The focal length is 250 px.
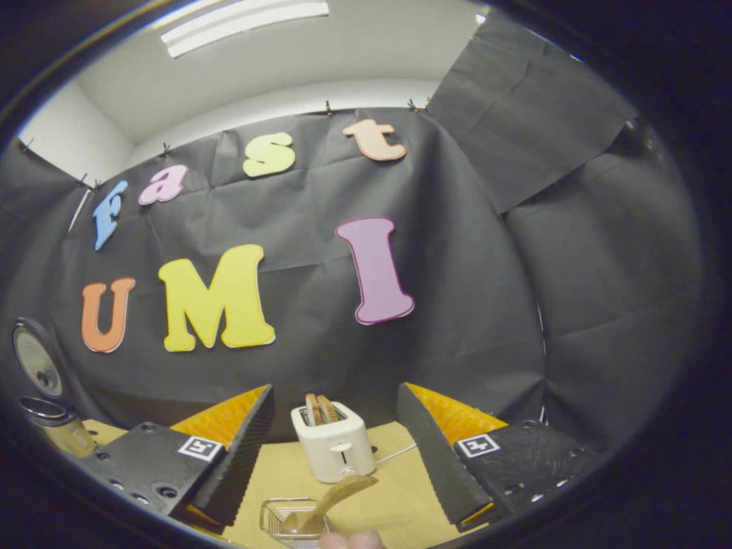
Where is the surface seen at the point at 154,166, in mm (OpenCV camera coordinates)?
(-1013, -668, 804)

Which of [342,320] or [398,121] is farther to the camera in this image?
[398,121]

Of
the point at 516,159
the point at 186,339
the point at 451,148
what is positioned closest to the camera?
the point at 186,339

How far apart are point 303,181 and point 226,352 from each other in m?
0.655

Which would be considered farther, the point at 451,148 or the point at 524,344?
the point at 451,148

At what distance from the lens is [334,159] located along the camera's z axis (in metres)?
0.829

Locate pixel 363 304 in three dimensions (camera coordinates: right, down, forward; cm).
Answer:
(-0.5, 8.3, 62.0)

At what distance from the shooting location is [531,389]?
21.41 inches

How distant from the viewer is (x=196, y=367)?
20.22 inches

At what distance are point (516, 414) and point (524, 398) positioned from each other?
0.058m

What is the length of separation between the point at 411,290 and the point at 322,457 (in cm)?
49.3

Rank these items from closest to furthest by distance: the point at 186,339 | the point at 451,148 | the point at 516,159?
the point at 186,339
the point at 516,159
the point at 451,148

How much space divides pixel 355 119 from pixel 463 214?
710 mm

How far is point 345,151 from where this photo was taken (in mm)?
847

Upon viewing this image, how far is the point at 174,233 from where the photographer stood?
67.1 cm

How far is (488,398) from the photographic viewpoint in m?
0.559

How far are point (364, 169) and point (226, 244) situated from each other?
532 millimetres

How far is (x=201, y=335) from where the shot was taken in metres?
0.548

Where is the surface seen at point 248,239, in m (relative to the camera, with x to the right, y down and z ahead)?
(-0.343, -0.127, 0.680)

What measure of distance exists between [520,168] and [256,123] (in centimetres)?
115.1

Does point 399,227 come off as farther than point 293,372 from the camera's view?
Yes

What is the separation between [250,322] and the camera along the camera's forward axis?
0.577 m

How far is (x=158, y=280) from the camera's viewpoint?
0.607m
